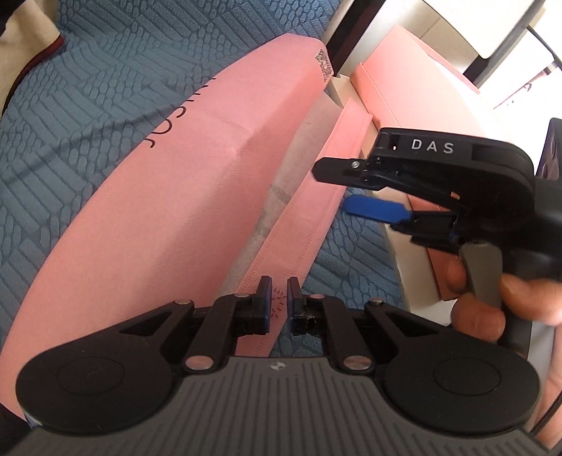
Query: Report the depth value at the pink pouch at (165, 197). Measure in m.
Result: Maybe 0.134 m.
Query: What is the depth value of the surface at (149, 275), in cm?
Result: It's roughly 11.9 cm from the lens.
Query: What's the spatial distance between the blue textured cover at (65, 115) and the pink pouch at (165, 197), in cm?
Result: Roughly 15.4 cm.
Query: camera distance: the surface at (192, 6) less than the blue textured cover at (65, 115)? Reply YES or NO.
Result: NO
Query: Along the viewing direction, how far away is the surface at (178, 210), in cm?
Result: The camera is 13.4 cm from the surface at (178, 210).
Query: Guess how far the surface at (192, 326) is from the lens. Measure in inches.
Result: About 3.5 in from the camera.
